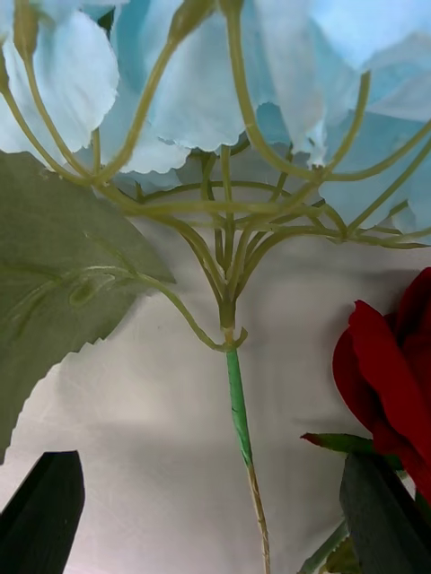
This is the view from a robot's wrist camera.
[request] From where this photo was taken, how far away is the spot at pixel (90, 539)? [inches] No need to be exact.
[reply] 6
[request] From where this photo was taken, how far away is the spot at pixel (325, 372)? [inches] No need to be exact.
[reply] 5
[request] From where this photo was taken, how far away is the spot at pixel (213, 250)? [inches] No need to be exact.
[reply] 5
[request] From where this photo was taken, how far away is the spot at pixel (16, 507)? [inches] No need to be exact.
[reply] 3
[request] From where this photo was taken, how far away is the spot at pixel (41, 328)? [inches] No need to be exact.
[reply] 4
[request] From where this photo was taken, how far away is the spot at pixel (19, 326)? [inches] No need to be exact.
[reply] 4
